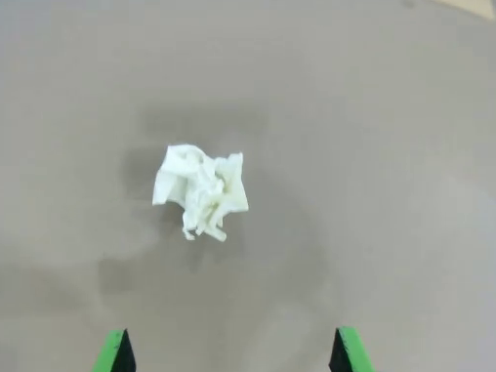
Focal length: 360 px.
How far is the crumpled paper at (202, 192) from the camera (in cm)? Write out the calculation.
Real size: about 5.7 cm
Edge pixels: (153, 190), (246, 195)
Size in pixels = sqrt((246 - 153)^2 + (195 - 190)^2) = 93 px
Distance = focal length * real size / size in pixels = 360 * 5.7 / 93 = 22.1 cm
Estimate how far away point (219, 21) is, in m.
0.214
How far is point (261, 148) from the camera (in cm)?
23.2
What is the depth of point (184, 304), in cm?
24.0
